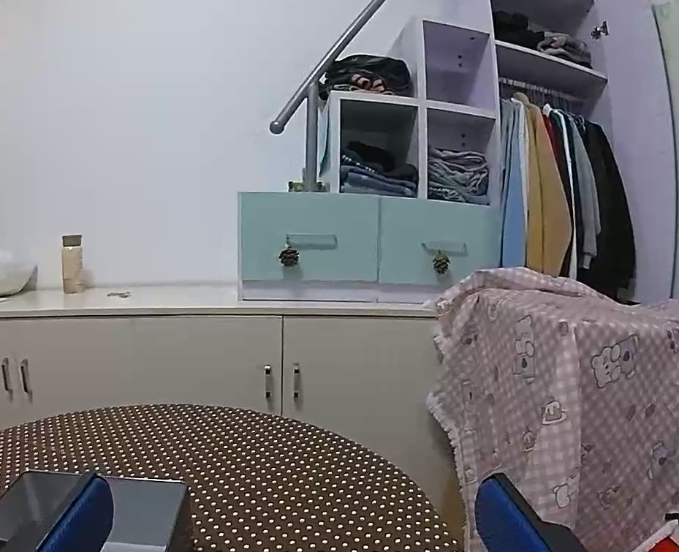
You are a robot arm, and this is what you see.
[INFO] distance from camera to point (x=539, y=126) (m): 1.2
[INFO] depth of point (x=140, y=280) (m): 1.5
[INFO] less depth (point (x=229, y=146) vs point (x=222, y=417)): point (x=222, y=417)
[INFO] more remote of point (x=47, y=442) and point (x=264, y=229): point (x=264, y=229)
